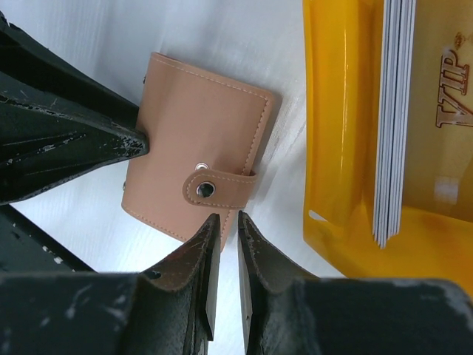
<question>How long is the card holder, measured along its longest visible side?
(A) 45.0 centimetres (B) 10.3 centimetres (C) 16.9 centimetres (D) 27.6 centimetres</question>
<answer>B</answer>
